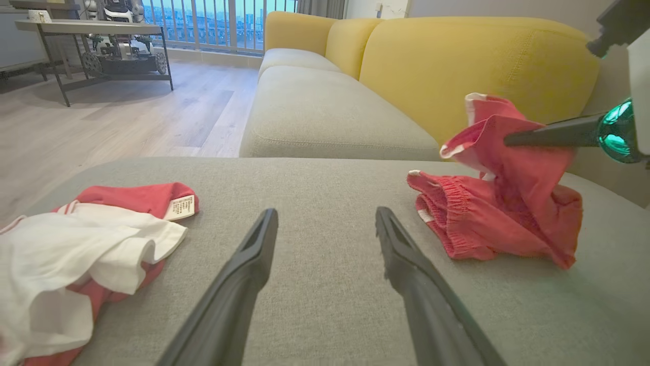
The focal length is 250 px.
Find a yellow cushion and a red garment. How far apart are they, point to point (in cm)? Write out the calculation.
Yellow cushion: pixel (351, 31), depth ≈ 172.1 cm
Red garment: pixel (506, 212), depth ≈ 25.9 cm
Gap in the image plane ≈ 116.2 cm
Depth gap = 172.1 − 25.9 = 146.2 cm
Distance = √(gap in the image plane² + depth gap²) = √(116.2² + 146.2²) = 186.8 cm
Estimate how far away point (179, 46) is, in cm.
330.4
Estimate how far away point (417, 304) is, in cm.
6.9
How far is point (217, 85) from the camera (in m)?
2.314
